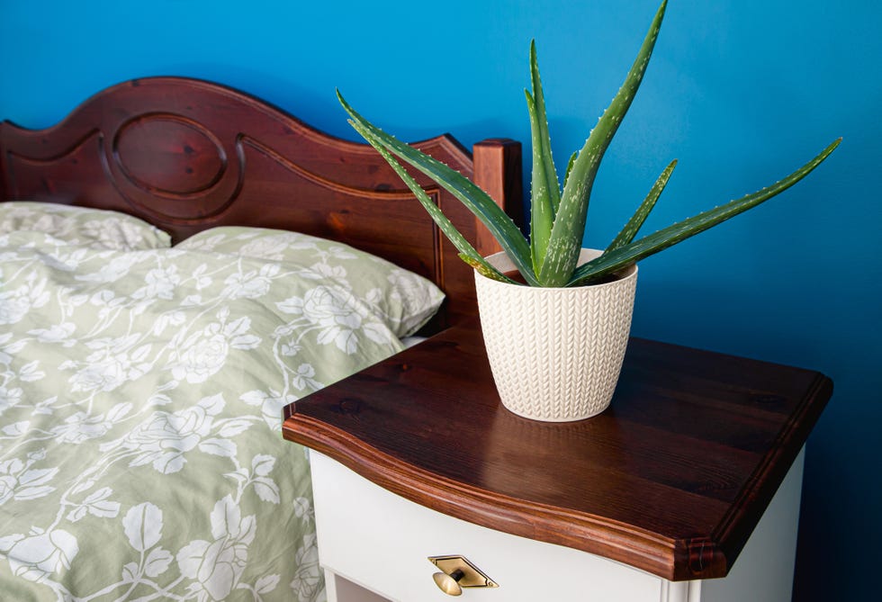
Q: Give me a length estimate for the plant pot rim at x=584, y=256.
A: About 17.4 cm.
Q: Please tell me how long the aloe vera leaf at x=689, y=227 is.
A: About 29.3 cm.
Q: Estimate the physical length of the wooden nightstand top at x=584, y=470 from the picture.
A: About 49.0 cm.
Q: will need to grip the white ceramic pot at x=556, y=341, how wide is it
A: About 17.3 cm.
